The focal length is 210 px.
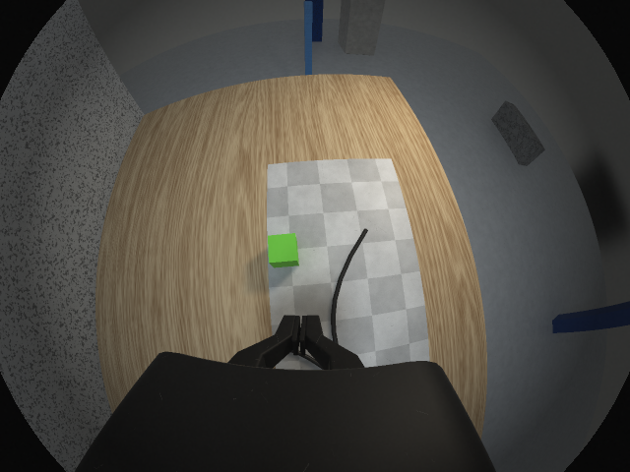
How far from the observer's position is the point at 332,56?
5.815 feet

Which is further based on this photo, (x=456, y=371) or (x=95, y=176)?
(x=95, y=176)

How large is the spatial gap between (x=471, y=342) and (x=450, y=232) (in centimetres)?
20.2

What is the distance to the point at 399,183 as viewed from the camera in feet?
1.175

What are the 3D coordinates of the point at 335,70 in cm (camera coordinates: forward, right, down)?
(165.3, 19.9, -163.3)

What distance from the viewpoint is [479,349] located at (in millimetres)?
260

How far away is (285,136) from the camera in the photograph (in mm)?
390

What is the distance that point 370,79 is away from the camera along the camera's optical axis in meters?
0.475

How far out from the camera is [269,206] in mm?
339

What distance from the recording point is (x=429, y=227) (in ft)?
1.088

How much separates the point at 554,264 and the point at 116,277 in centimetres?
271.4

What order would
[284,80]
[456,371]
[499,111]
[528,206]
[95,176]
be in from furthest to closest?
1. [499,111]
2. [528,206]
3. [284,80]
4. [95,176]
5. [456,371]

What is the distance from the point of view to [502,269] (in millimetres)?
1042

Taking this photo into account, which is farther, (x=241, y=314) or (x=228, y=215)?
(x=228, y=215)

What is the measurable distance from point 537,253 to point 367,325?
6.425ft

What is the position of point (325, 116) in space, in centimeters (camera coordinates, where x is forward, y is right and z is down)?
(41.1, 2.2, -25.8)

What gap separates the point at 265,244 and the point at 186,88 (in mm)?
2439
